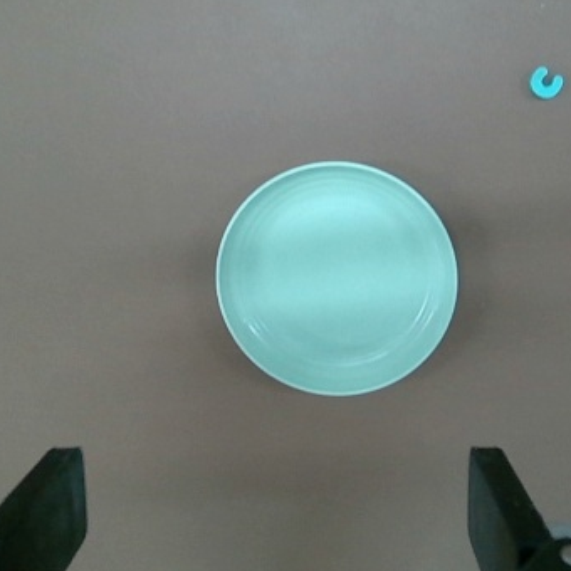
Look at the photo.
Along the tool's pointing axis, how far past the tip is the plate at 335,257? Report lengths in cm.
38.4 cm
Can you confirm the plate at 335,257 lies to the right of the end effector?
Yes
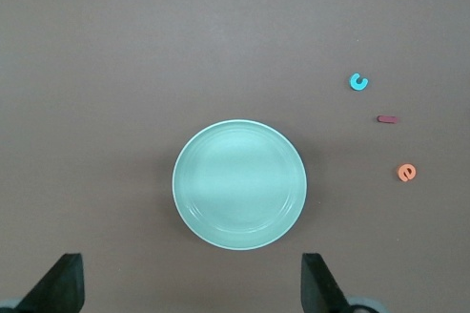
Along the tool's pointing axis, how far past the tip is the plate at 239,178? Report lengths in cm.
39.3 cm
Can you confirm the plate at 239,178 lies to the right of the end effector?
Yes
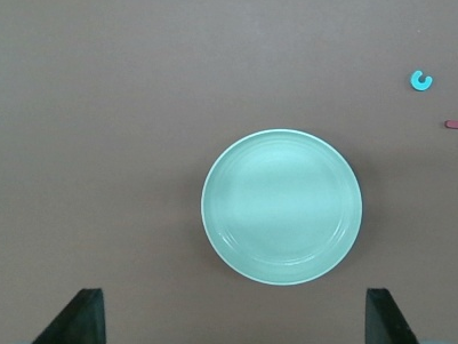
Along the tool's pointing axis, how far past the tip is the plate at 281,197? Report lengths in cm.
39.3 cm
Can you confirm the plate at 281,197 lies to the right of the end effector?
Yes
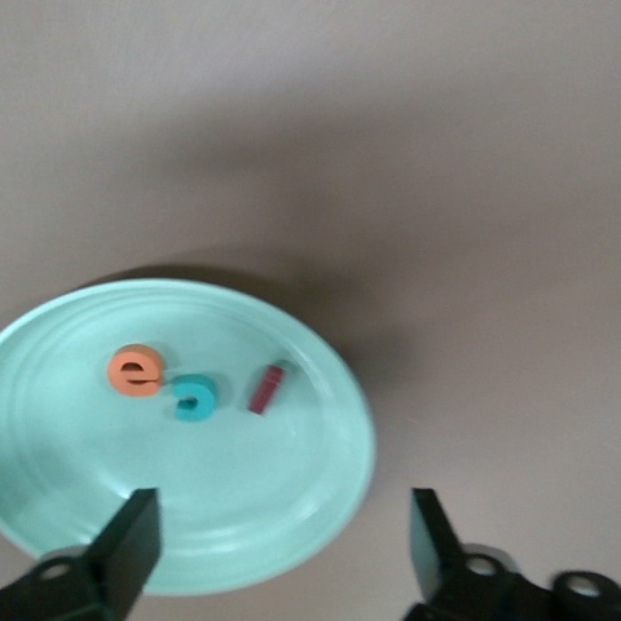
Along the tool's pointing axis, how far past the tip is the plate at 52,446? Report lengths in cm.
8.8 cm
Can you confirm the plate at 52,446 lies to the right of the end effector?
No
